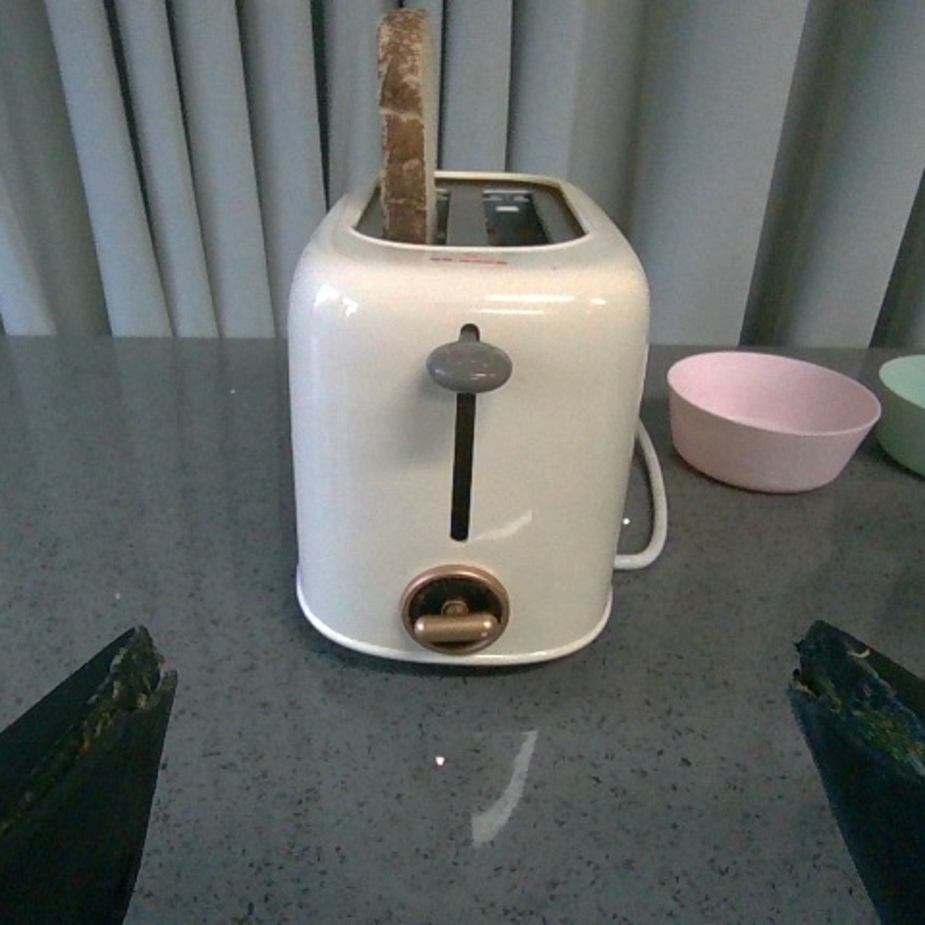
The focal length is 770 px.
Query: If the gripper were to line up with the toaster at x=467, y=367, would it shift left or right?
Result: right
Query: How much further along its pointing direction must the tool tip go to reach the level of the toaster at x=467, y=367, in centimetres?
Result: 12.1 centimetres
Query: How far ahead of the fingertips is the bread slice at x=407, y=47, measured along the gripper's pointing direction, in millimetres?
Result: 241 millimetres
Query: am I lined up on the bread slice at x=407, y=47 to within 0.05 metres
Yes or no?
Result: no
